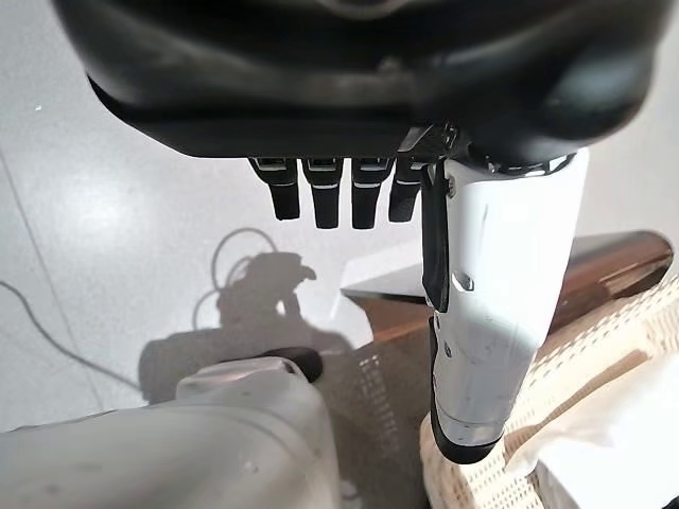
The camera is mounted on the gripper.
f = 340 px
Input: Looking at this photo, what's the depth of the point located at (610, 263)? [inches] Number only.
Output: 14.9
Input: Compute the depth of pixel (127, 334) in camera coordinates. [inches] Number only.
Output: 20.7
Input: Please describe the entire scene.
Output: A black robotic hand with several dark fingers and a white, black-tipped digit extends into the view from the top, above a pale grey floor. A cream woven basket with white material inside it is at the lower right, near a brown, glossy object, while a blurred white form occupies the lower left. A dark cable runs across the floor at the left, and distinct shadows fall on the floor near the centre.
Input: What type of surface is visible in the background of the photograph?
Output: A smooth, light grey floor
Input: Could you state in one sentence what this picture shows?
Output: The picture shows a close view of a black and white robotic hand above a light floor, with part of a cream woven basket beside it.
